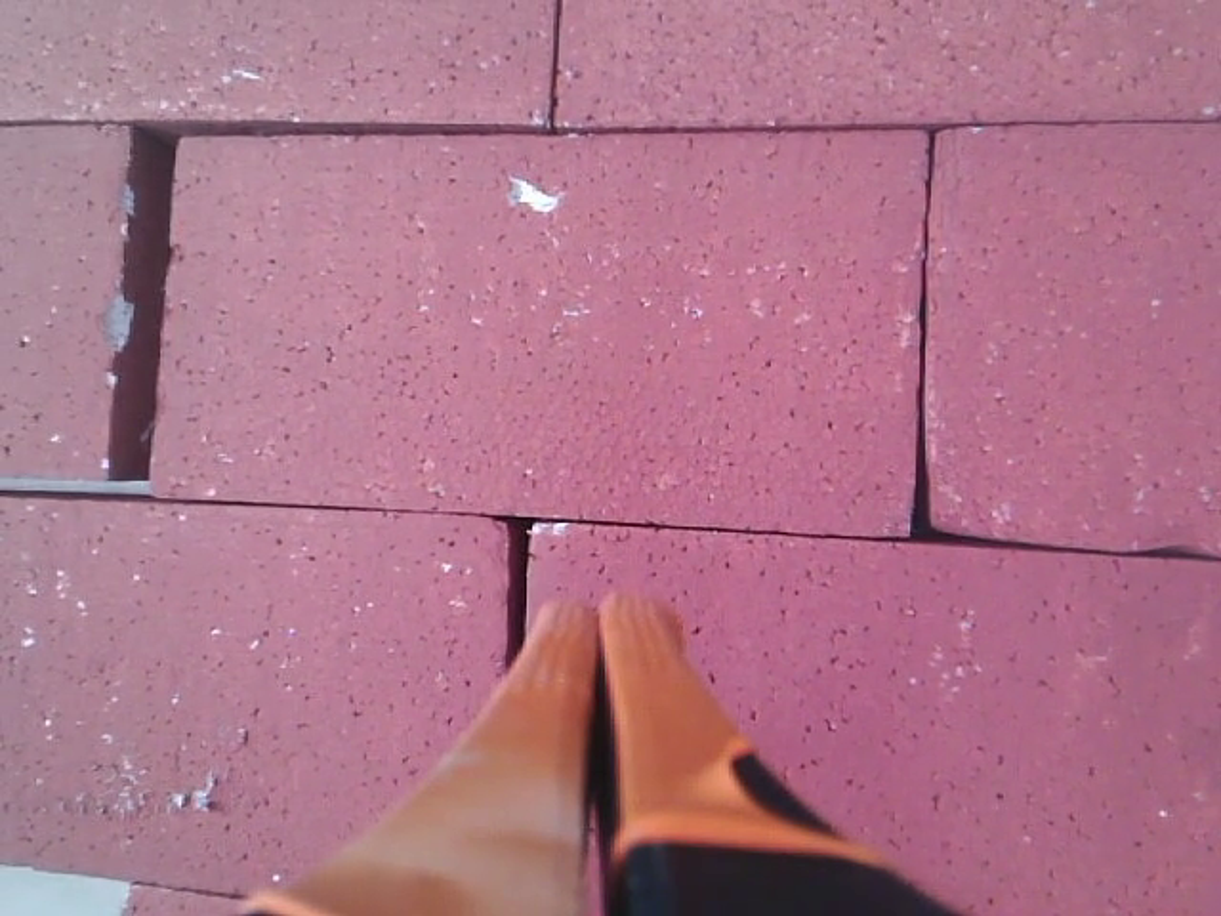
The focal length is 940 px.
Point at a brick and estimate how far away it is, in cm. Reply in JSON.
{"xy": [1075, 382], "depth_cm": 26.1}
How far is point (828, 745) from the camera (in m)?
0.267
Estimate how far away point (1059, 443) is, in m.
0.261
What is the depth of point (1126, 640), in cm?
25.5
